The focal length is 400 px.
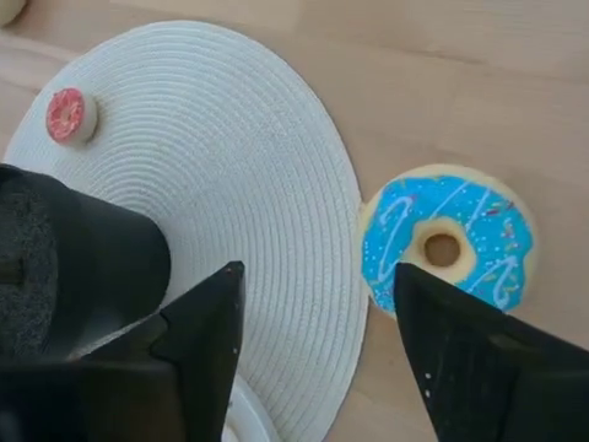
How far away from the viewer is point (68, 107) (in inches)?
12.43

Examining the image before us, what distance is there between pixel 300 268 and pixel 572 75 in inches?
6.79

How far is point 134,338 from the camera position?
6.6 centimetres

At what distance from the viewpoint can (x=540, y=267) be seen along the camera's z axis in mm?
193

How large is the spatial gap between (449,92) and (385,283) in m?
0.110

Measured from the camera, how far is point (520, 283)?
6.83 inches

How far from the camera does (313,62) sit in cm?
25.2

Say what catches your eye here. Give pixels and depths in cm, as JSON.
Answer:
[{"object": "round white mat", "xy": [250, 160], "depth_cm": 26.3}]

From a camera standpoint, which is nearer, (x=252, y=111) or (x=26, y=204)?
(x=26, y=204)

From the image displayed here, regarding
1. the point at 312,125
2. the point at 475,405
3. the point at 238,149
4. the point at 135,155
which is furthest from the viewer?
the point at 135,155

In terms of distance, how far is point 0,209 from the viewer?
0.231 metres

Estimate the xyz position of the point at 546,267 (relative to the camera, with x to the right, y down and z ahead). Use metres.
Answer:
(0.121, 0.022, 0.192)

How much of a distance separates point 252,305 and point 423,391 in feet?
0.578

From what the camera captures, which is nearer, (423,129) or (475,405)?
(475,405)

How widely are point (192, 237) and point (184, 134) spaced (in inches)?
2.98

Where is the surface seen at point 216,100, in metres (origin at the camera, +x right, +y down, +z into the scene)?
(-0.055, -0.085, 0.278)

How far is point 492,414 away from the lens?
63mm

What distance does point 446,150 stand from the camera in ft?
0.706
